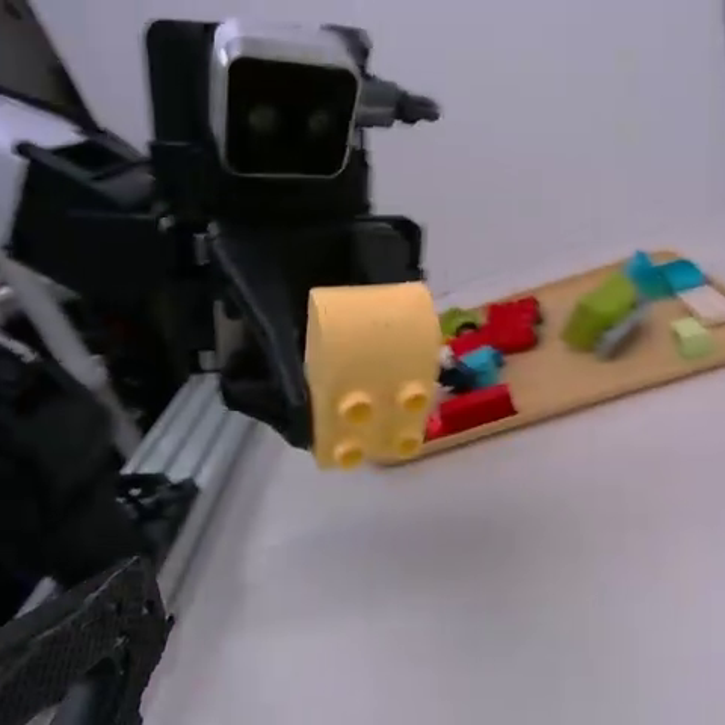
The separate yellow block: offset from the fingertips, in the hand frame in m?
Left by 0.020m / up by 0.012m / forward by 0.069m
